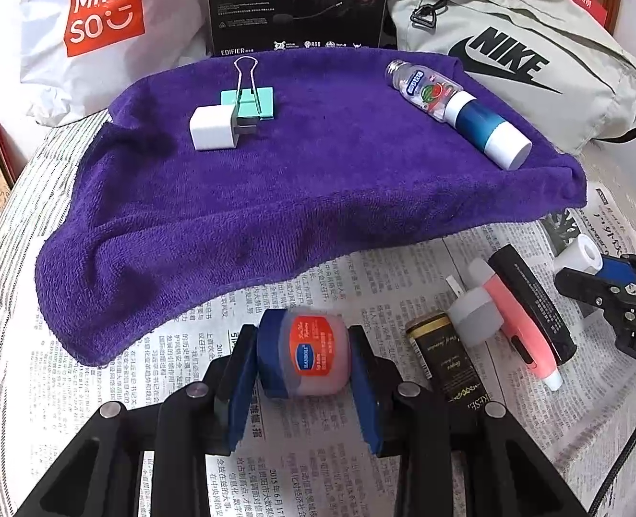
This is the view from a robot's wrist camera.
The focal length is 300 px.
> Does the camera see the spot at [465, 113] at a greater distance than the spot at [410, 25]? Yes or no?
no
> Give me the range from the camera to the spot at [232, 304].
around 132 mm
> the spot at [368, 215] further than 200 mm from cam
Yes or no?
no
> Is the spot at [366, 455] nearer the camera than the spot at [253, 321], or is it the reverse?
the spot at [366, 455]
